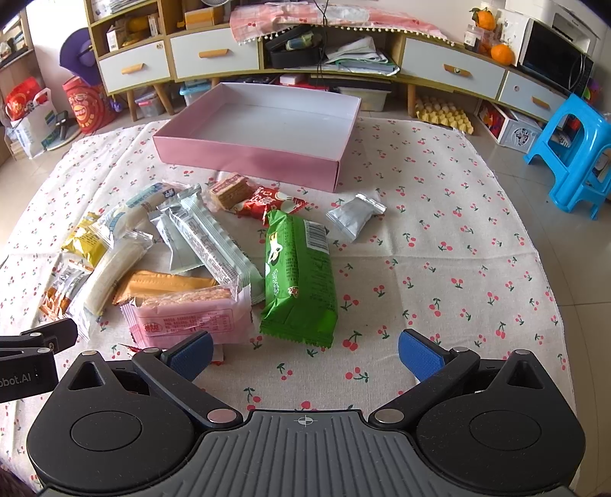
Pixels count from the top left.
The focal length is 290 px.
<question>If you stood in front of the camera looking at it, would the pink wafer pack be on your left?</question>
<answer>No</answer>
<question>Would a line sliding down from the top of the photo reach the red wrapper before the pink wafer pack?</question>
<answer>Yes</answer>
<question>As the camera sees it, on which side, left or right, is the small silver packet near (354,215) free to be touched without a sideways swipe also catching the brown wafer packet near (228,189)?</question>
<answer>Right</answer>
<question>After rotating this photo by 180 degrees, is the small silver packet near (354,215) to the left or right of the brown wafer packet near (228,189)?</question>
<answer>Left</answer>
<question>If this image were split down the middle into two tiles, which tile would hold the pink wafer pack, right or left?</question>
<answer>Left</answer>
